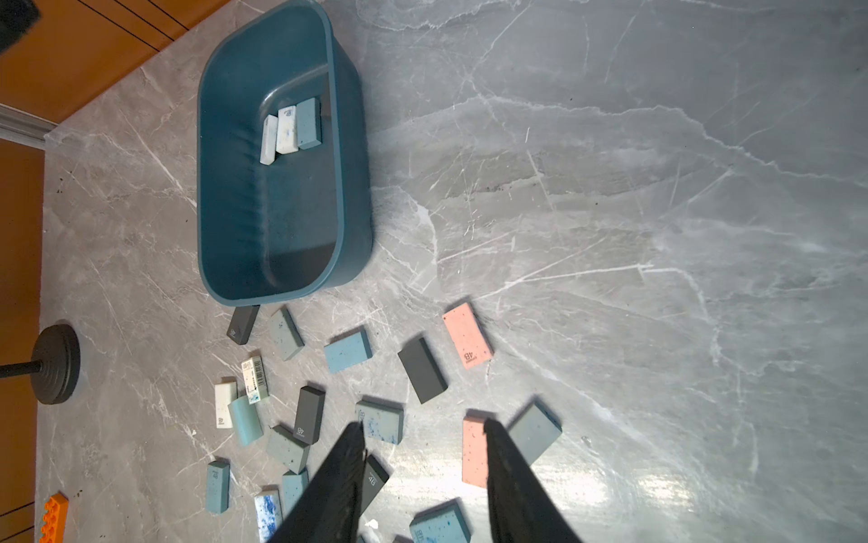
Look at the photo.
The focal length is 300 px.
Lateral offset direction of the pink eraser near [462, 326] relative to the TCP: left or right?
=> right
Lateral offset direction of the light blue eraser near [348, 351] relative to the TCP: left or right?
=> left
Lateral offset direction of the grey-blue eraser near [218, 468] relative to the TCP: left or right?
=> left
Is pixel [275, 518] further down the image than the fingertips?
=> yes
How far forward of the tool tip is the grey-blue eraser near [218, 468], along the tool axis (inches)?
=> approximately 5.5in
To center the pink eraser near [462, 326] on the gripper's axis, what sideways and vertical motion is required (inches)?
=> right by 1.2in, down by 2.5in
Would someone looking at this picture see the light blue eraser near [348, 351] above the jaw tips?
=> yes
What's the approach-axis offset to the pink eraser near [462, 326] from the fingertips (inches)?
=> approximately 5.4in
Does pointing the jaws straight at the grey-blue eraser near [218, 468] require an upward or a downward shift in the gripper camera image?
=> down
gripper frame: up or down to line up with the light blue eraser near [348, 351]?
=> down
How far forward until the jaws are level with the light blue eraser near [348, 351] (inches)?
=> approximately 6.2in
